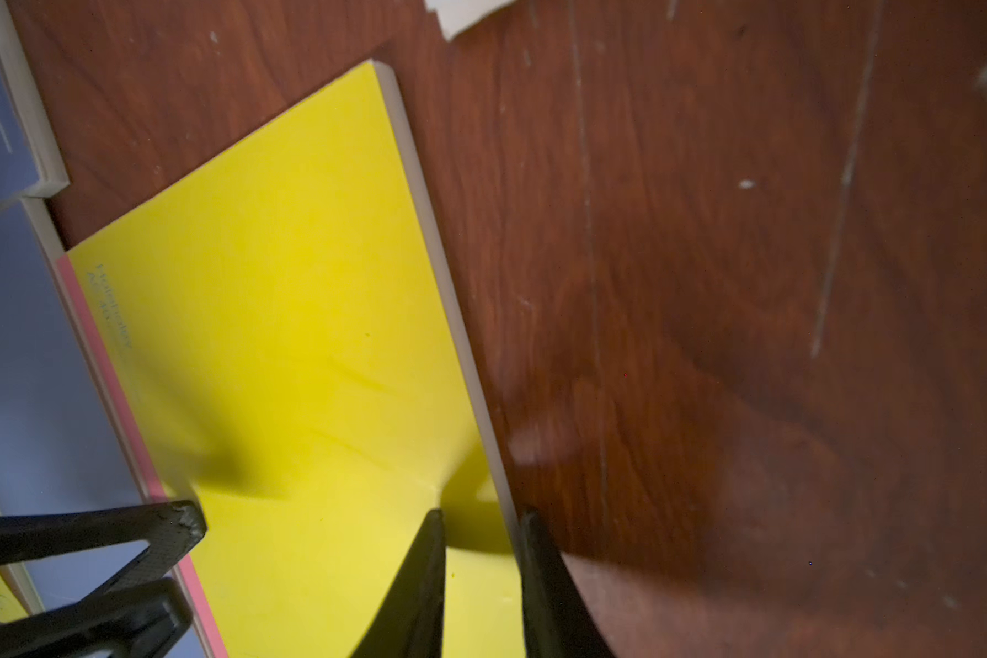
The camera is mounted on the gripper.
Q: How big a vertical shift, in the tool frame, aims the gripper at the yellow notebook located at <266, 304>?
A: 4.6 centimetres up
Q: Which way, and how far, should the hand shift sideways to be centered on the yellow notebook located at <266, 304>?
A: 6.3 centimetres to the left
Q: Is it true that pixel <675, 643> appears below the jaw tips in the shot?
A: Yes
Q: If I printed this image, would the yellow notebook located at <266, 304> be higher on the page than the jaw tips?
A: Yes
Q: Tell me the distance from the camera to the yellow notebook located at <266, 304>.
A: Around 10.3 centimetres
